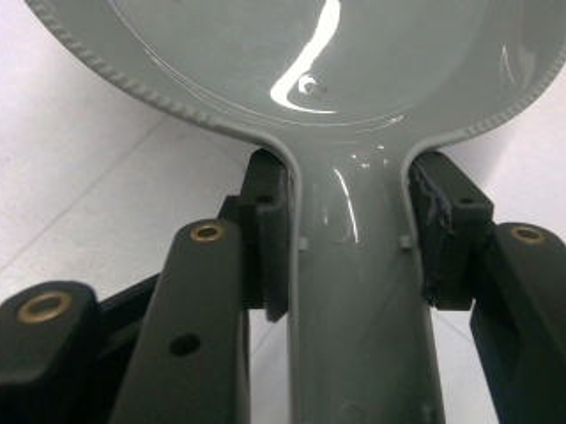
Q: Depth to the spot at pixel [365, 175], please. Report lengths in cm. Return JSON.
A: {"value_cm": 9.8}
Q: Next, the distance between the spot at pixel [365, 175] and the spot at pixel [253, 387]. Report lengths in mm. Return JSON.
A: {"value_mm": 92}
